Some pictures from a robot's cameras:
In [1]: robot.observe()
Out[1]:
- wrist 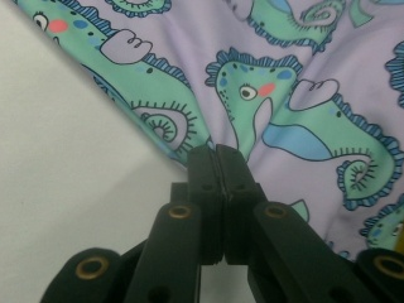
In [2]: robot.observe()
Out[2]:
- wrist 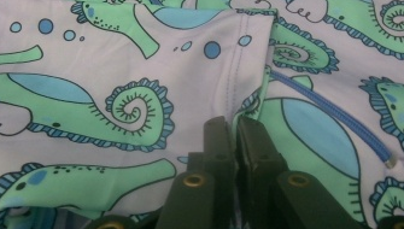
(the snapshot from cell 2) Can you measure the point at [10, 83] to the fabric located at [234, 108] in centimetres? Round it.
Around 8 cm.
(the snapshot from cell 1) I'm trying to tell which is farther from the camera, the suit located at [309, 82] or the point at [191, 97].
The suit located at [309, 82] is the farther one.
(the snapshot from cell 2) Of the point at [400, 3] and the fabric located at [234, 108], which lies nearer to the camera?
The fabric located at [234, 108].
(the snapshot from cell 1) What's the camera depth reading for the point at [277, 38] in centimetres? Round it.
Looks like 15 cm.
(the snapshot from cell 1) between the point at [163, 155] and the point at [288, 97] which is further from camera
That's the point at [288, 97].
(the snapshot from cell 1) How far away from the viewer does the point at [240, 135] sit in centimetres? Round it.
12 cm or so.
